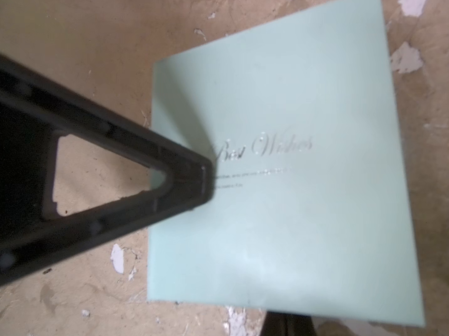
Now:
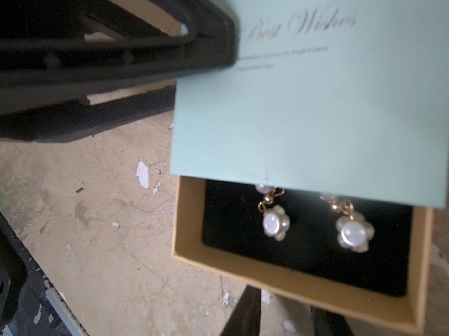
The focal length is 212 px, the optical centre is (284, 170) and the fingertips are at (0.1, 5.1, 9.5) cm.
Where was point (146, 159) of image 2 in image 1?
[122, 241]
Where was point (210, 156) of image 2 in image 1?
[189, 277]
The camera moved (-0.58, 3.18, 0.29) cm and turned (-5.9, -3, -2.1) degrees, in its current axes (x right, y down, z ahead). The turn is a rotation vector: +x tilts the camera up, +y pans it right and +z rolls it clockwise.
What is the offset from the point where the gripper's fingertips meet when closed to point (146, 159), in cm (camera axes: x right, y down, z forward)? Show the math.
Same point in image 1: (122, 241)
Lens distortion: small, but non-square pixels can throw off triangulation
Depth by eye ≈ 14.2 cm
Right of the camera = (x - centre x) · depth / focal length = (146 - 284) · 14.2 / 212 = -9.2 cm
Down from the camera = (y - centre y) · depth / focal length = (159 - 170) · 14.2 / 212 = -0.7 cm
Offset = (right, down, depth) - fingertips = (-9.2, -0.7, 14.2) - (0.1, 5.1, 9.5) = (-9.3, -5.8, 4.7) cm
Between the fingers? no
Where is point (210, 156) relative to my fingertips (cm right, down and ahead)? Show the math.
Same point in image 1: (189, 277)
Lens distortion: small, but non-square pixels can throw off triangulation
Depth by eye ≈ 7.8 cm
Right of the camera = (x - centre x) · depth / focal length = (210 - 284) · 7.8 / 212 = -2.7 cm
Down from the camera = (y - centre y) · depth / focal length = (156 - 170) · 7.8 / 212 = -0.5 cm
Offset = (right, down, depth) - fingertips = (-2.7, -0.5, 7.8) - (0.1, 5.1, 9.5) = (-2.8, -5.6, -1.7) cm
Between the fingers? no
